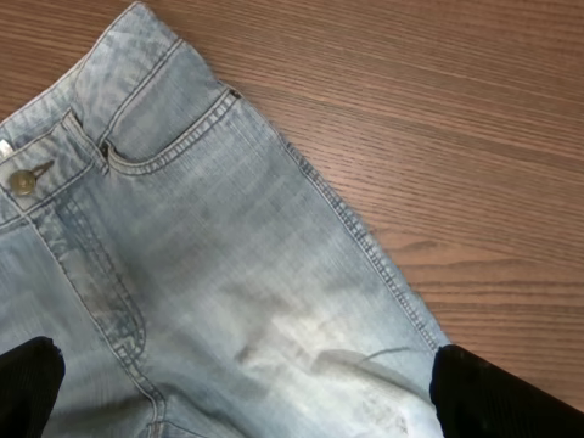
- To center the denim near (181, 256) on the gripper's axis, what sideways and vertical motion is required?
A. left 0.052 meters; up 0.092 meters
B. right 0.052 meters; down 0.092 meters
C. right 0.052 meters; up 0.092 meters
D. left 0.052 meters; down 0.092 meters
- D.
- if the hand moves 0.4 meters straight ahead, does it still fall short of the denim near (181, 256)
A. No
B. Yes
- A.
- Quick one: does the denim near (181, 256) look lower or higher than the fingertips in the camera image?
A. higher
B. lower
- A.
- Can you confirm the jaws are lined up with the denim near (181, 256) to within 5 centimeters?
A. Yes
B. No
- B.
